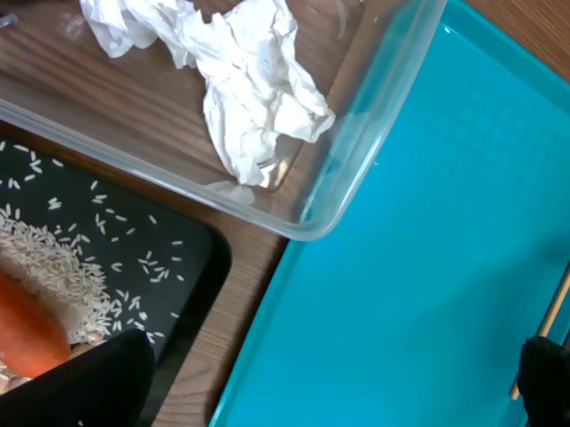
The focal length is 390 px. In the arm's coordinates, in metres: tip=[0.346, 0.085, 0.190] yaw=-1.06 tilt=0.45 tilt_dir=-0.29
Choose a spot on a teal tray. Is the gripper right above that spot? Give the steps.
Teal tray: at (403, 308)
Where the gripper would land: (246, 221)
Gap right in the picture ≈ 0.131 m
Gap up in the picture ≈ -0.083 m
Picture right, in the arm's axes = (cos(yaw), sin(yaw)) = (cos(-1.06), sin(-1.06)) = (0.489, -0.872)
Picture up, in the arm's axes = (-sin(yaw), cos(yaw)) = (0.872, 0.489)
Move = gap right × picture right + gap up × picture up = 0.131 × (0.489, -0.872) + (-0.083) × (0.872, 0.489) = (-0.008, -0.155) m
Goal = tip + move = (0.346, 0.085) + (-0.008, -0.155) = (0.338, -0.070) m
Length of the move = √((-0.008)² + (-0.155)²) = 0.155 m
Lined up (within 0.02 m)? 0.155 ≥ 0.02, so no
